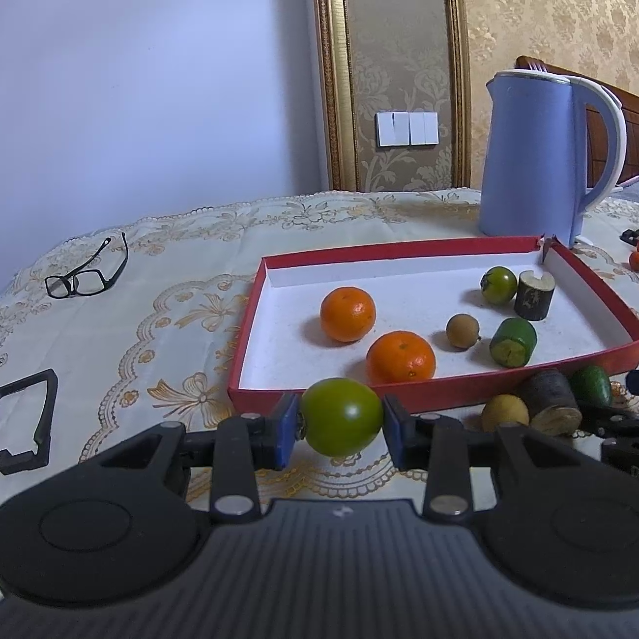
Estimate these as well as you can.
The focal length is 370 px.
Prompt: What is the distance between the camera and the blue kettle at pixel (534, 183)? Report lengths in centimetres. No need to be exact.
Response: 38 cm from the camera.

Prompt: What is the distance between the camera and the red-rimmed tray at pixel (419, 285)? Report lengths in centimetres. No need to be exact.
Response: 35 cm from the camera.

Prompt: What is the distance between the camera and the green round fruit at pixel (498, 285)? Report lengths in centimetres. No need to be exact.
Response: 30 cm from the camera.

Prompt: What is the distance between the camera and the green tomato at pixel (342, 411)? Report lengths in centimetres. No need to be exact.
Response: 13 cm from the camera.

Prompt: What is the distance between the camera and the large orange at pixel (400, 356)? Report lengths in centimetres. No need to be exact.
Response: 22 cm from the camera.

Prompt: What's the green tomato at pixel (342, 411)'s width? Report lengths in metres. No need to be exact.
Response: Around 0.03 m, I'd say.

